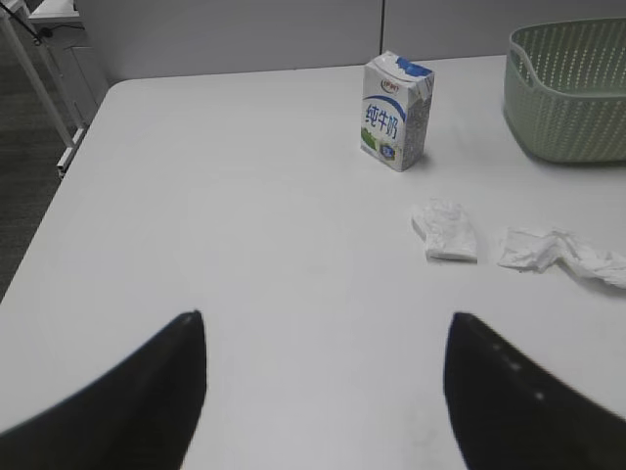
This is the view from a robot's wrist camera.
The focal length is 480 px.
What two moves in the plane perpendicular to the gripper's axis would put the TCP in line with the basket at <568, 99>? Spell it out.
Right twenty-four centimetres / up two centimetres
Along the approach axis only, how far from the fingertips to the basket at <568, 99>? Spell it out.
Thirty-eight centimetres
